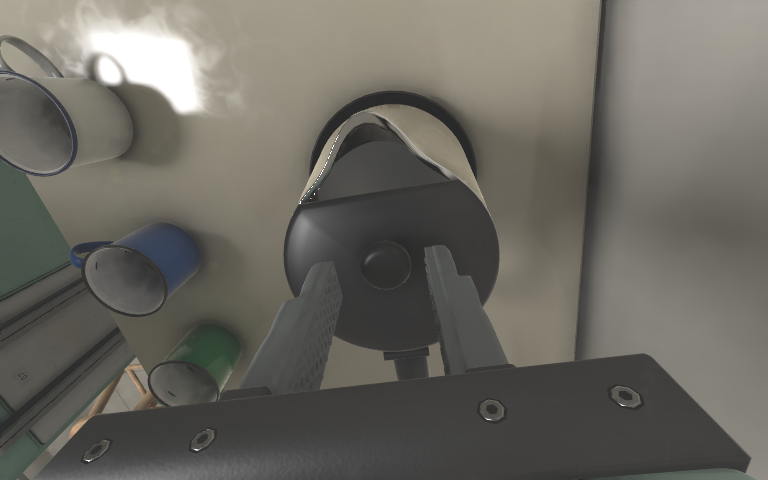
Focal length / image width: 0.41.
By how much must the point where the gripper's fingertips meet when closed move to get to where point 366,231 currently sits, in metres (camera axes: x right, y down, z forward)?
(-0.008, -0.019, 0.015)

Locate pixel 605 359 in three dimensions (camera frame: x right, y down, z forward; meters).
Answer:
(0.040, 0.021, 0.059)

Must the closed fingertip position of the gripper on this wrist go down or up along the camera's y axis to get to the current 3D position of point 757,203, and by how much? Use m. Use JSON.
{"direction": "up", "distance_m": 0.038}

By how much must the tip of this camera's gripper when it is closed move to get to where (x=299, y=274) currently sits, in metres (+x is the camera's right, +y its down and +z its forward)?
(-0.045, 0.004, 0.028)

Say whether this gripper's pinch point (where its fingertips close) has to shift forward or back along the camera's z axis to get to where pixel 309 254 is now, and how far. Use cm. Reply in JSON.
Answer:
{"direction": "forward", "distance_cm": 2.2}

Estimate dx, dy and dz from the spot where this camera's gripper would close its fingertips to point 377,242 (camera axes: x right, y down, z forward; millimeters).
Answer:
(-2, -14, 1)

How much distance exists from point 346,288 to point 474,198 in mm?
82

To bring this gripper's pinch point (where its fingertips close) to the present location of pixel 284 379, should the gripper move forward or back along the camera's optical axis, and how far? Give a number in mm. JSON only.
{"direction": "back", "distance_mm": 65}

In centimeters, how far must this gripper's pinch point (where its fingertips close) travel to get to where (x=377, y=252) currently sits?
1.0

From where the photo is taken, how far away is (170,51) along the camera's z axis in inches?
13.15

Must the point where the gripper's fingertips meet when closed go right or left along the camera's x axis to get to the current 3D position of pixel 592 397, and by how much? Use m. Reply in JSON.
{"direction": "right", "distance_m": 0.034}

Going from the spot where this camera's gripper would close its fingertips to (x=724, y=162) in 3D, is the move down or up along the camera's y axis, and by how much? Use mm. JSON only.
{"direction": "up", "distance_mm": 68}

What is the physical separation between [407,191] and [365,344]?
9.7 cm

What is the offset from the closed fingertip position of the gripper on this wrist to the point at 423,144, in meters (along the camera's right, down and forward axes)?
(0.023, -0.070, 0.037)

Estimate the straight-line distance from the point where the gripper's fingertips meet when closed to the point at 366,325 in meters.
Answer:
0.052

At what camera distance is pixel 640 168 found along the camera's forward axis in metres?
0.306

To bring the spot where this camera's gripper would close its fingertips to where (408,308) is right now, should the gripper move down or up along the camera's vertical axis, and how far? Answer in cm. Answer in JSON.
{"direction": "down", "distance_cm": 2.3}

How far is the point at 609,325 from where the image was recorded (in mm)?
396

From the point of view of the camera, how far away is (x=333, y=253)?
0.171m

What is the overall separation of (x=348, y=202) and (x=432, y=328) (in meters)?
0.087
